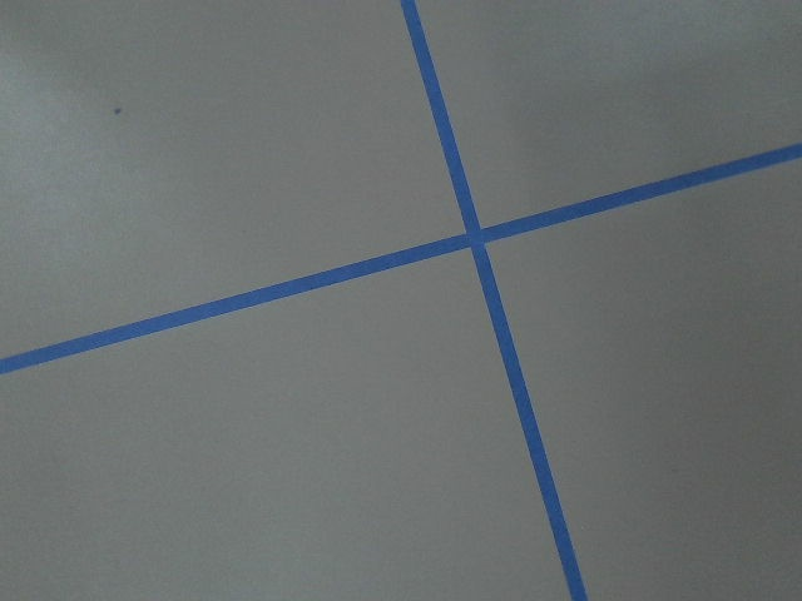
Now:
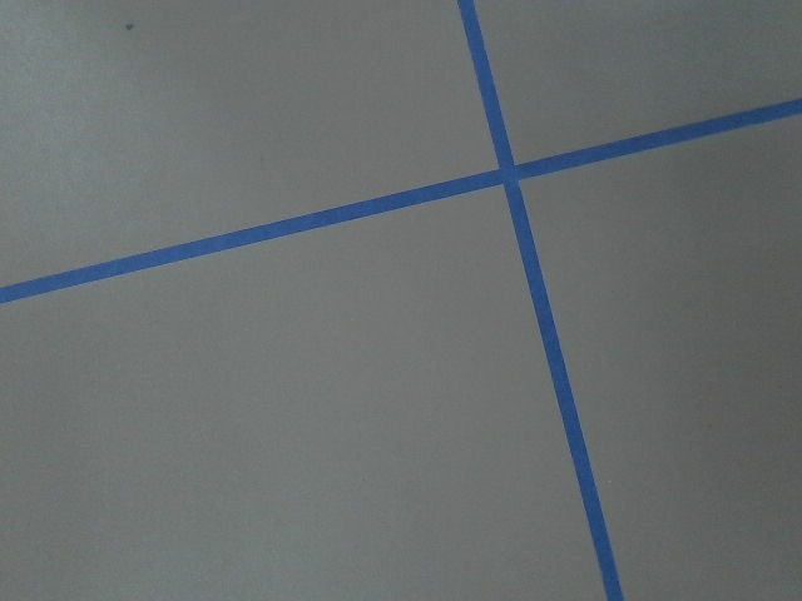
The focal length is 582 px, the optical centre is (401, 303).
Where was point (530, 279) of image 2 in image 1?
[499, 336]
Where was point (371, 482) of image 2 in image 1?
[355, 535]
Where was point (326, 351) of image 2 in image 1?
[309, 410]
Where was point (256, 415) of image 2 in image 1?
[244, 473]
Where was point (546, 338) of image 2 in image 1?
[517, 391]
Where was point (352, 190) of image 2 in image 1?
[330, 257]
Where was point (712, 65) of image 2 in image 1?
[662, 130]
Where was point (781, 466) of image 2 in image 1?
[744, 506]
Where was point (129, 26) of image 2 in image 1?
[117, 111]
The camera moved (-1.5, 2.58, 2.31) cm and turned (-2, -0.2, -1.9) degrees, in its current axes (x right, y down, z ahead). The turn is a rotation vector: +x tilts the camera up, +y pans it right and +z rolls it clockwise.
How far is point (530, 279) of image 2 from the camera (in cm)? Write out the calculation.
Match in image 1: (499, 336)
Lens distortion: small
Corrected for the turn = (499, 336) rotated by (2, 0.2, 1.9) degrees = (500, 319)
Disparity in y = 319 − 279 = 40 px
Pixels from centre = 319 − 303 = 16 px
Depth = (focal length × move down − pixels from centre × move ahead) / disparity = (582 × 2.58 − 16 × 2.31) / 40 = (1501.56 − 36.96) / 40 = 1464.6 / 40 = 36.6 cm
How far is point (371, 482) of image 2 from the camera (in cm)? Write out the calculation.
Match in image 1: (355, 535)
Lens distortion: small
Corrected for the turn = (355, 535) rotated by (2, 0.2, 1.9) degrees = (350, 510)
Disparity in y = 510 − 482 = 28 px
Pixels from centre = 510 − 303 = 207 px
Depth = (focal length × move down − pixels from centre × move ahead) / disparity = (582 × 2.58 − 207 × 2.31) / 28 = (1501.56 − 478.17) / 28 = 1023.39 / 28 = 36.5 cm
